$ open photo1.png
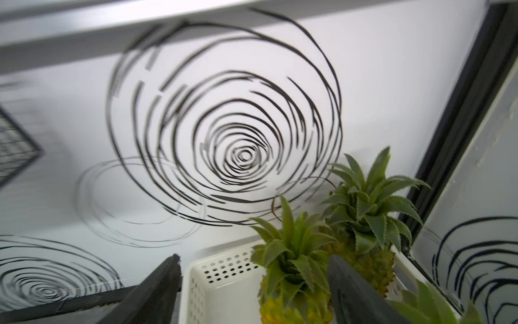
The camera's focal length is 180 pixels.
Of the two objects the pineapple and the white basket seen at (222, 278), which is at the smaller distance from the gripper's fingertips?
the pineapple

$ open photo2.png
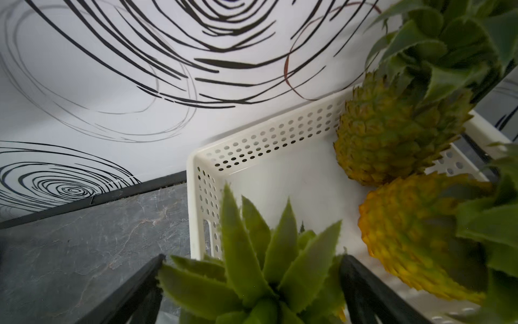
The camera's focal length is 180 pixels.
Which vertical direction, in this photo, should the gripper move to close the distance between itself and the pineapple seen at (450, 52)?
up

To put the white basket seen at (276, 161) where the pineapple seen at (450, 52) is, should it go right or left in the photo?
right

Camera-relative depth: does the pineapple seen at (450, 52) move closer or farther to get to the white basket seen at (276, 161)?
farther

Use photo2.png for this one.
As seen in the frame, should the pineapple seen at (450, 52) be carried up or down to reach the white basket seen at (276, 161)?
down

